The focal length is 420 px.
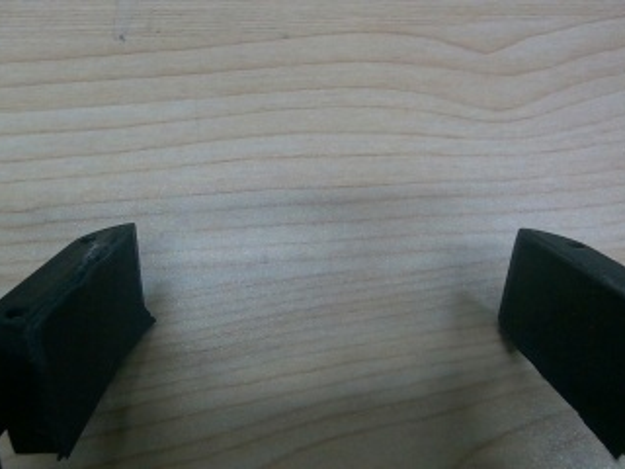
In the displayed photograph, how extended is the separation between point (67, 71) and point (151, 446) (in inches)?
4.40

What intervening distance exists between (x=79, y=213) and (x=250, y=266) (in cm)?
4.8

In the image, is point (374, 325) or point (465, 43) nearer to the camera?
point (374, 325)

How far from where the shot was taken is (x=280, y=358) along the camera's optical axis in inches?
3.72

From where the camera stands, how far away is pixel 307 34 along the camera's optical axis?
0.457 ft

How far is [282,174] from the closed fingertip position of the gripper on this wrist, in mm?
25

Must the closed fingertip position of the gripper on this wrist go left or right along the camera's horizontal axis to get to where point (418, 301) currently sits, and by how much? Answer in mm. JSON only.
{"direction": "right", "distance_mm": 23}

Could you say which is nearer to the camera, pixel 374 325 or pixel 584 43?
pixel 374 325

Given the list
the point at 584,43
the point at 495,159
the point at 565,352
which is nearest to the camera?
the point at 565,352

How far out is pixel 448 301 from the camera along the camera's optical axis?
0.339 ft

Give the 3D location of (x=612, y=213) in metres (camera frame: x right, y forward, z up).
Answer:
(0.079, 0.118, 0.005)

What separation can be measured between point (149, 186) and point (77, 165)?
0.022 m

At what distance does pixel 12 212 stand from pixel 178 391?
6.5 centimetres

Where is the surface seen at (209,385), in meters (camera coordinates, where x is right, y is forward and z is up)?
(-0.022, 0.091, -0.033)

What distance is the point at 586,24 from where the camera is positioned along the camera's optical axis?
0.494 ft

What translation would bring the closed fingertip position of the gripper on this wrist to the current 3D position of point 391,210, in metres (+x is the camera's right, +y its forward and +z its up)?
(0.018, 0.000, 0.013)

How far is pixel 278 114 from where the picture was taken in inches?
4.89

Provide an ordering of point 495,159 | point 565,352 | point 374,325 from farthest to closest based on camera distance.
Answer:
point 495,159
point 374,325
point 565,352

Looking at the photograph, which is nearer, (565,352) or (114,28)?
(565,352)

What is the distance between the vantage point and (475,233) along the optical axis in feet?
0.367

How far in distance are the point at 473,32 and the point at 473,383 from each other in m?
0.114

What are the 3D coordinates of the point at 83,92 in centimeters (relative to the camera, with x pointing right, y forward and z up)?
(-6.9, 12.2, 4.3)

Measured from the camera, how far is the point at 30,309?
56 millimetres

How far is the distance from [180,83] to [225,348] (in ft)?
0.268

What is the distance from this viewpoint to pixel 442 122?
0.127m

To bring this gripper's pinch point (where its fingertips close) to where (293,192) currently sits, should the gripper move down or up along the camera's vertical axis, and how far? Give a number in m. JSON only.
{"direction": "up", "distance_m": 0.018}

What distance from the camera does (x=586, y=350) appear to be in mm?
72
